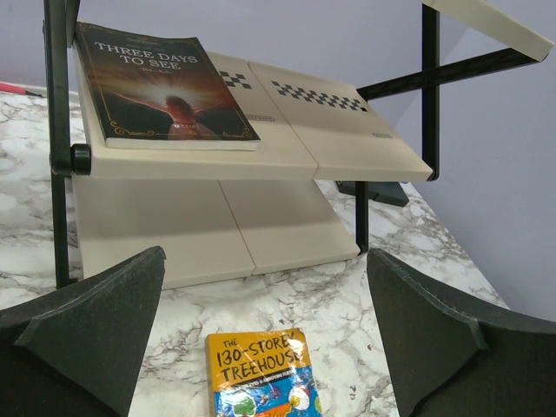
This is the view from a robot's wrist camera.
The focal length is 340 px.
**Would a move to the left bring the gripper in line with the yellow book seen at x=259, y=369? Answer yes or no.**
yes

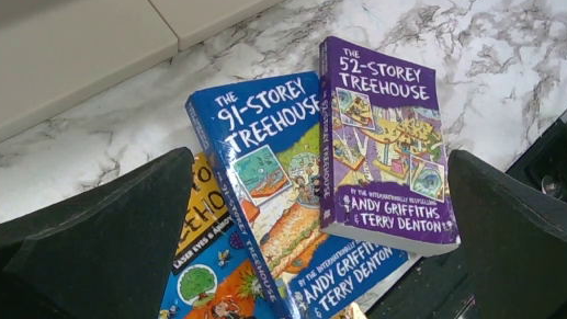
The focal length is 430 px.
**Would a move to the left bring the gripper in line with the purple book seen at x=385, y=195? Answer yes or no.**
no

